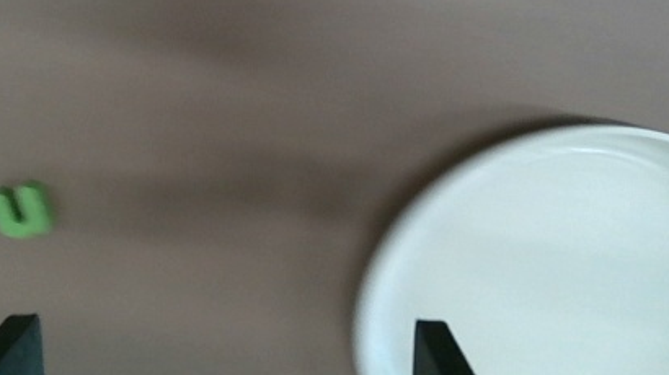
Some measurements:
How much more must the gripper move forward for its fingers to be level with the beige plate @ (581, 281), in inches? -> 5.3 in
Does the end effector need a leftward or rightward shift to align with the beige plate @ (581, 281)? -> Right
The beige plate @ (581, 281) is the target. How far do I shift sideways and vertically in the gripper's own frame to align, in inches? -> Right 6.3 in; down 1.7 in
